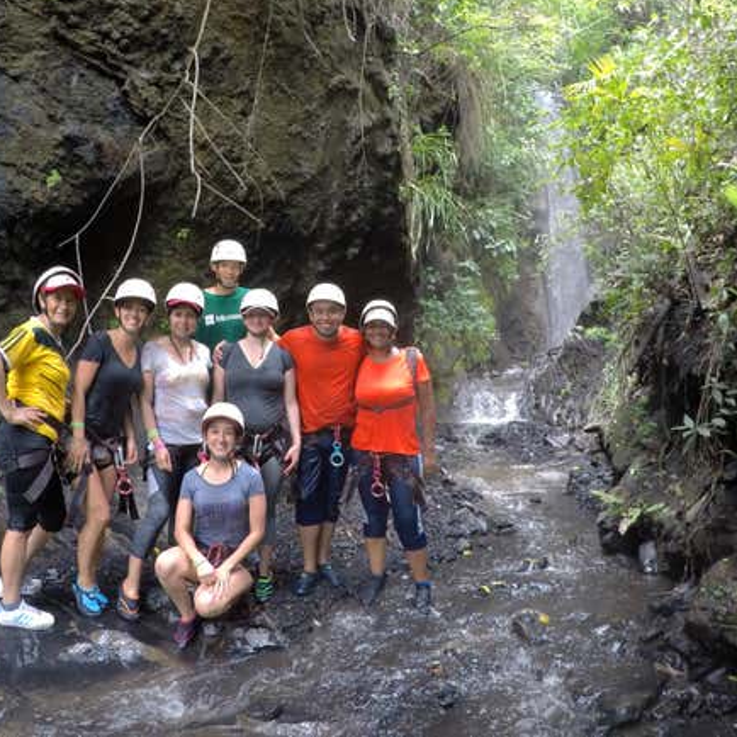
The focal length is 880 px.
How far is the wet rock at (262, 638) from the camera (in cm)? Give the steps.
Opposite edges: (233, 641), (283, 637)
Actual size ≈ 30.9 cm
Apparent size = √((283 − 233)² + (641 − 637)²) = 50 px
Distance = focal length × actual size / apparent size = 880 × 30.9 / 50 = 543.8 cm
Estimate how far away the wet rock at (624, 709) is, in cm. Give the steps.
Opposite edges: (595, 718), (662, 687)
Actual size ≈ 39.9 cm
Apparent size = √((662 − 595)² + (718 − 687)²) = 74 px
Distance = focal length × actual size / apparent size = 880 × 39.9 / 74 = 474.5 cm
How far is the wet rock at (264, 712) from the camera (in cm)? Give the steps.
Opposite edges: (248, 710), (284, 712)
Actual size ≈ 19.5 cm
Apparent size = √((284 − 248)² + (712 − 710)²) = 36 px
Distance = focal length × actual size / apparent size = 880 × 19.5 / 36 = 476.7 cm
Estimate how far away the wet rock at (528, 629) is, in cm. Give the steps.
Opposite edges: (511, 626), (550, 627)
Actual size ≈ 26.1 cm
Apparent size = √((550 − 511)² + (627 − 626)²) = 39 px
Distance = focal length × actual size / apparent size = 880 × 26.1 / 39 = 588.9 cm
